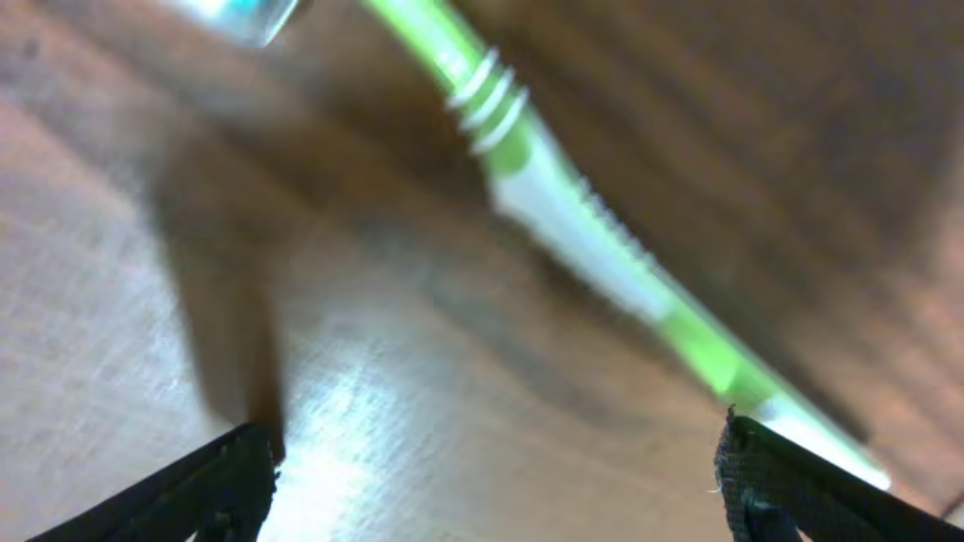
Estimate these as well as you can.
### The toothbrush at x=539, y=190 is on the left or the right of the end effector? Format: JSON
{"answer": "right"}

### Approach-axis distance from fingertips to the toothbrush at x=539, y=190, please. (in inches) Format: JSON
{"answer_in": 0.4}

